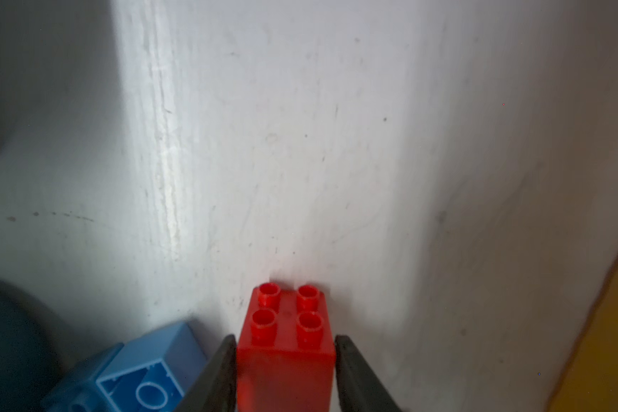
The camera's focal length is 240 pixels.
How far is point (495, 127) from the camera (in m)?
0.09
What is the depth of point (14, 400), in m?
0.10
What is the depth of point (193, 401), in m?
0.06
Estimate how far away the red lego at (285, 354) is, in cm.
7.5
